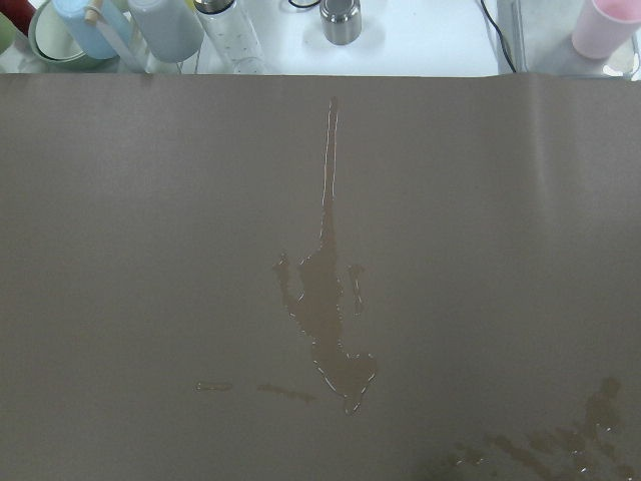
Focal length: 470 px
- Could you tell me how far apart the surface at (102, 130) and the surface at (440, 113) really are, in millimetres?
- Approx. 406 mm
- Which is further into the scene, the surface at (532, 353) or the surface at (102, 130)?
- The surface at (102, 130)
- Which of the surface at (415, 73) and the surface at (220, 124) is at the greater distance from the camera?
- The surface at (415, 73)
